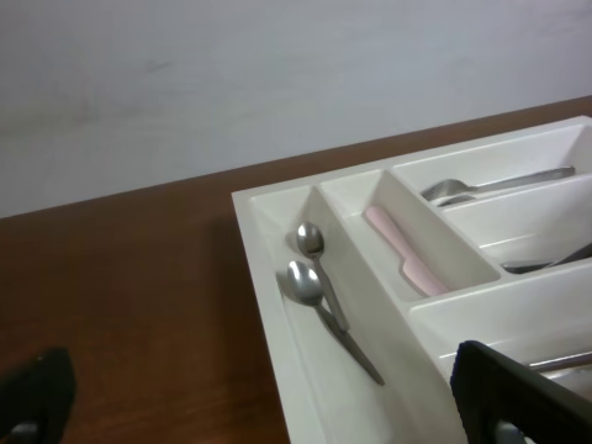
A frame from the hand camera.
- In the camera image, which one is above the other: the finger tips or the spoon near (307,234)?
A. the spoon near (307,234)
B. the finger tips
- A
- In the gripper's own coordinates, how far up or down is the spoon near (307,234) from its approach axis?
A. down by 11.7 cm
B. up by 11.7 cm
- A
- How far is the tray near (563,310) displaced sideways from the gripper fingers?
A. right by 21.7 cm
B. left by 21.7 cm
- A
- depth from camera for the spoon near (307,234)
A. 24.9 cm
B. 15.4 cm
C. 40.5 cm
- C
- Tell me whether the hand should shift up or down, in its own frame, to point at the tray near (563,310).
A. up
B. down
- B
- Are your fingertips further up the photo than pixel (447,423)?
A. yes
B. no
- A
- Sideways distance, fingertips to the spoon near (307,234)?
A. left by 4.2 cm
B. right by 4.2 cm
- B
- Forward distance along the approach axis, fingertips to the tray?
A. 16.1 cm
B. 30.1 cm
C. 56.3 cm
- A
